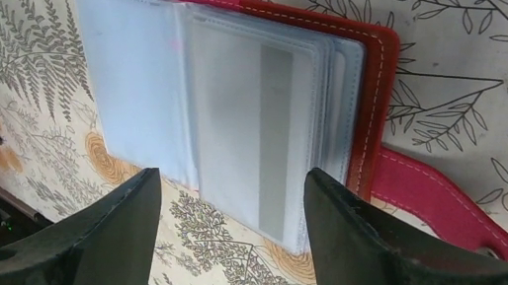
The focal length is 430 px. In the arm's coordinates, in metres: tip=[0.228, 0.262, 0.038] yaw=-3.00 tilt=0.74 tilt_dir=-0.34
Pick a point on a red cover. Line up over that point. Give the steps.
Red cover: pixel (387, 177)
Spot straight below the gripper: (266, 149)
Offset right in the picture ≈ 0.044 m
Offset up in the picture ≈ 0.001 m
Picture right, in the arm's axes = (cos(yaw), sin(yaw)) = (cos(-3.00), sin(-3.00)) = (-0.990, -0.141)
Picture up, in the arm's axes = (-sin(yaw), cos(yaw)) = (0.141, -0.990)
Move = offset right × picture right + offset up × picture up = 0.044 × (-0.990, -0.141) + 0.001 × (0.141, -0.990) = (-0.043, -0.007) m
Goal = tip + move = (0.228, 0.262) + (-0.043, -0.007) = (0.185, 0.255) m
Length of the move = √((-0.043)² + (-0.007)²) = 0.044 m
Lined up already (within 0.02 m)? 0.044 ≥ 0.02, so no
